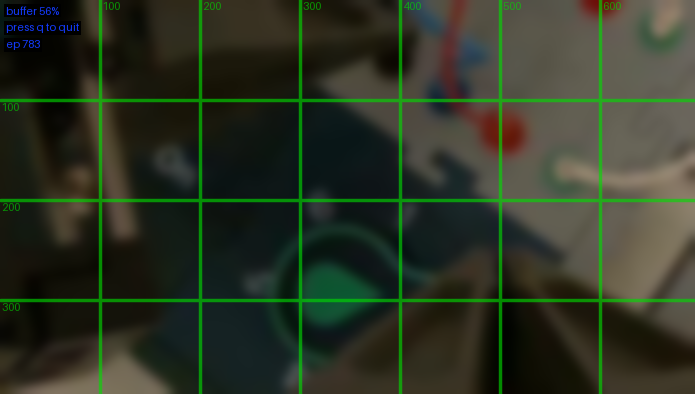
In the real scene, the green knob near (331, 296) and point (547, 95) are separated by 9 cm, point to point.
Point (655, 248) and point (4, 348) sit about 26 cm from each other.
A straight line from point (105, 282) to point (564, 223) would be 16 cm long.
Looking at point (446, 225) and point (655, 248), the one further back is point (655, 248).
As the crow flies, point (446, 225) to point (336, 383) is 18 cm.
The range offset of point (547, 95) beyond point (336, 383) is 17 cm.
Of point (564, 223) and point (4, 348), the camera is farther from point (564, 223).
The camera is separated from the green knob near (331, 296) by 25 cm.
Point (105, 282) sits 13 cm from the camera.
